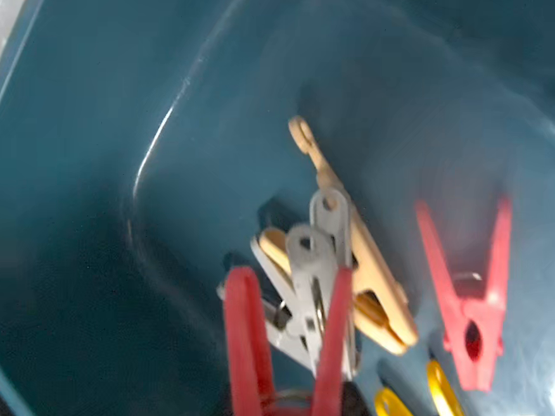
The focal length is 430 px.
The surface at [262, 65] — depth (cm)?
14.7 cm or so.

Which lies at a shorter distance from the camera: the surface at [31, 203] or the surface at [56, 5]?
The surface at [56, 5], I think.

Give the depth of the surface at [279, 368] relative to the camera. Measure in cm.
16.2 cm.

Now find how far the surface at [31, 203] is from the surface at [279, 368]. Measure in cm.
Roughly 10.2 cm.

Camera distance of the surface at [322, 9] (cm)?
I'd say 13.4 cm.

